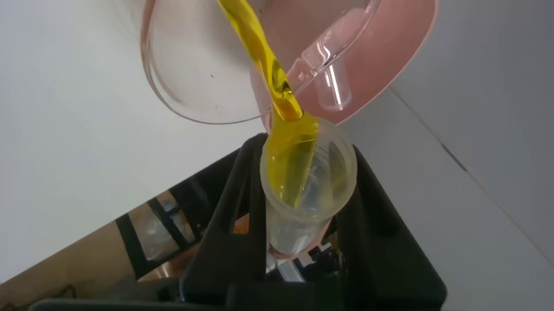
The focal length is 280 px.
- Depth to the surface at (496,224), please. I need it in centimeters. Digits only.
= 35.5
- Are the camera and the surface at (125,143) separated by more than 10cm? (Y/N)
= Y
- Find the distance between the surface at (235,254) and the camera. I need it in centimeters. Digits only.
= 7.2
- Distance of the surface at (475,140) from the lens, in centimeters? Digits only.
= 32.3
